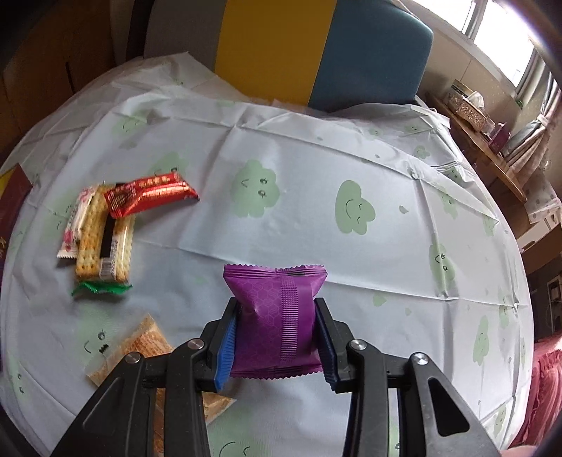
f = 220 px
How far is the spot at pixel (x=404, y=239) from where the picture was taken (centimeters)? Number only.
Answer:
19.6
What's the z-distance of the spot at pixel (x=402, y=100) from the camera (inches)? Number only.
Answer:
21.7
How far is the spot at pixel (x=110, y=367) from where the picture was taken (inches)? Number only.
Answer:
3.7
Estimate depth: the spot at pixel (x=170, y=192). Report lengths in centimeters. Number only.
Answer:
15.7
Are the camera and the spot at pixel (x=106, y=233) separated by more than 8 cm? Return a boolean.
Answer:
True
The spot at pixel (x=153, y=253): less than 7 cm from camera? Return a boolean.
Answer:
False
